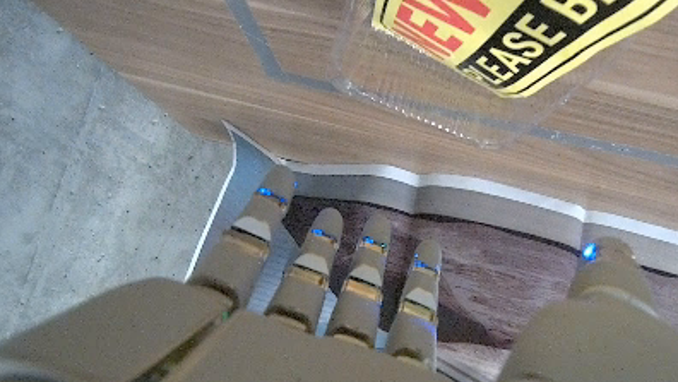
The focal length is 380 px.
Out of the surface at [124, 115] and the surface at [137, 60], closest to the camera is the surface at [137, 60].
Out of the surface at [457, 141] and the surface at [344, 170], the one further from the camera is the surface at [344, 170].
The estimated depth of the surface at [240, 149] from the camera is 55.9 centimeters.
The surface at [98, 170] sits 53.4 centimeters from the camera.
